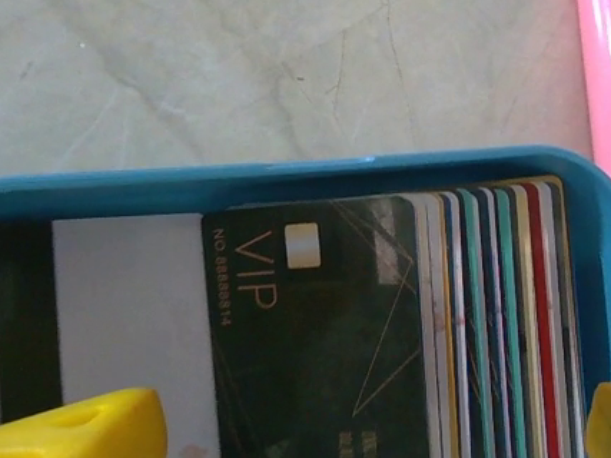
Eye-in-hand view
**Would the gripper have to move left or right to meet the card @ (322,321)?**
Left

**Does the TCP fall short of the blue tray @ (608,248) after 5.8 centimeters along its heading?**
Yep

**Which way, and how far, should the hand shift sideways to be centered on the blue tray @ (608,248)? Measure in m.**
Right by 0.068 meters

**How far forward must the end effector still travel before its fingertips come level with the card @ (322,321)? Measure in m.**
Roughly 0.045 meters

